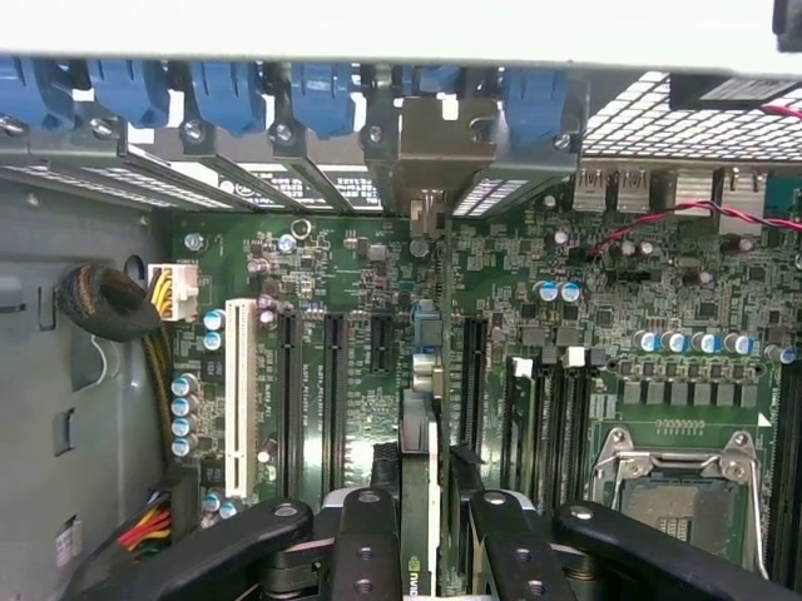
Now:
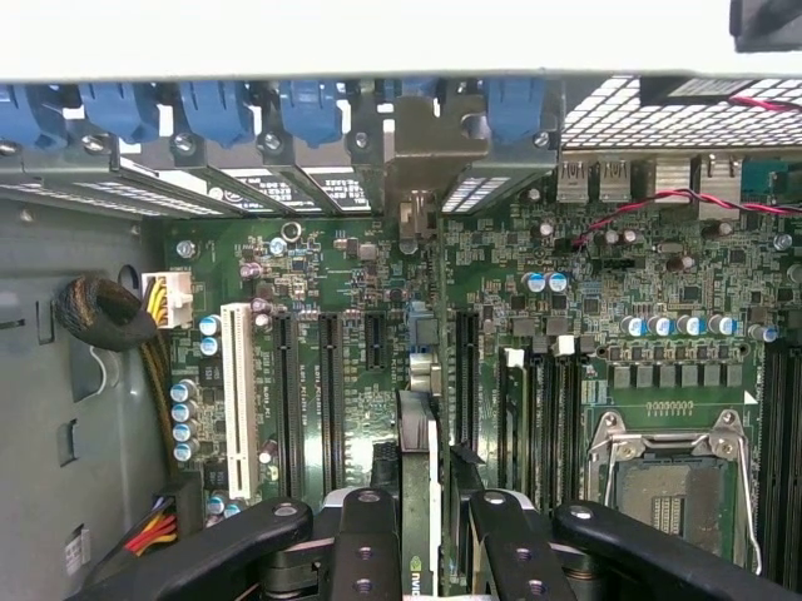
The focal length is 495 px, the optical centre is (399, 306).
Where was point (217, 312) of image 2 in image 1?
[222, 307]
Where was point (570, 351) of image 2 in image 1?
[580, 363]
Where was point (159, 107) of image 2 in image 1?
[170, 92]
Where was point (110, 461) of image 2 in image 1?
[107, 453]
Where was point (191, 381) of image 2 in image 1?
[192, 375]
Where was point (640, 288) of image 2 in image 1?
[655, 302]
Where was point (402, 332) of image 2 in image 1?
[409, 336]
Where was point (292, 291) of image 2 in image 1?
[299, 289]
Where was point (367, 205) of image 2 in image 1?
[379, 205]
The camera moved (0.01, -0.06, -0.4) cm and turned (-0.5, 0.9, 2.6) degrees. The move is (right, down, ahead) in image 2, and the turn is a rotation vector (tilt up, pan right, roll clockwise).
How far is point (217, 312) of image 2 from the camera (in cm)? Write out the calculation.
Same point in image 1: (222, 307)
Lens distortion: small
Without the rotation = (222, 307) rotated by (0.5, -0.9, -2.6) degrees = (213, 311)
Parallax in x = 213 − 217 = -4 px, too small to triangulate
Depth ≈ 22.2 cm
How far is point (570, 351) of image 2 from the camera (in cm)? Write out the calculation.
Same point in image 1: (580, 363)
Lens distortion: small
Without the rotation = (580, 363) rotated by (0.5, -0.9, -2.6) degrees = (573, 350)
Parallax in x = 573 − 570 = 3 px, too small to triangulate
Depth ≈ 20.7 cm
